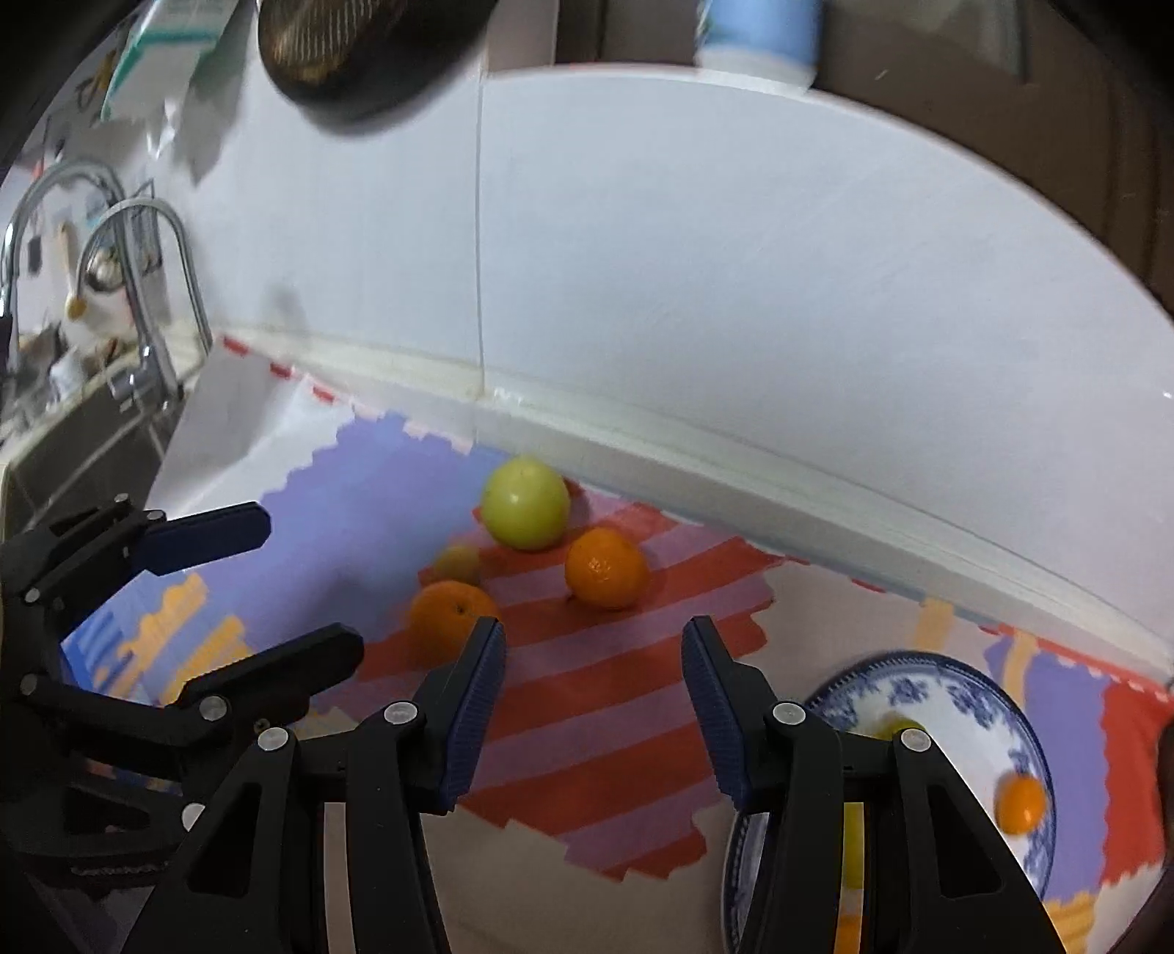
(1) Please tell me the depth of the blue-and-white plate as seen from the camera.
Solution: ~174 mm.
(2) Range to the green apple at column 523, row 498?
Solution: ~224 mm.
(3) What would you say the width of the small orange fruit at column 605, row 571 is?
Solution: ~40 mm.
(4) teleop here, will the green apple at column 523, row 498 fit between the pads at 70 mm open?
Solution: Yes.
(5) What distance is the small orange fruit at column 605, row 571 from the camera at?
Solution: ~204 mm.
